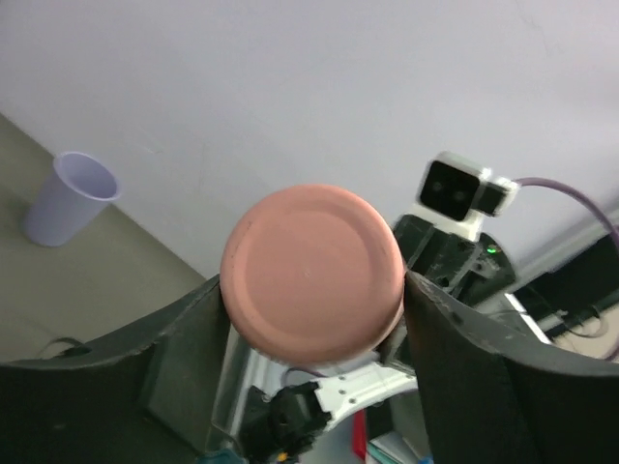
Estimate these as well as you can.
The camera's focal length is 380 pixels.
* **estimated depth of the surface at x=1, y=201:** 53.5 centimetres.
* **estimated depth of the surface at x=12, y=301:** 46.3 centimetres.
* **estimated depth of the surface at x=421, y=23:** 59.7 centimetres.
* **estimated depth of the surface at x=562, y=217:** 73.2 centimetres.
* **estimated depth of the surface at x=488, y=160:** 69.2 centimetres.
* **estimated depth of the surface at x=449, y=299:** 11.0 centimetres.
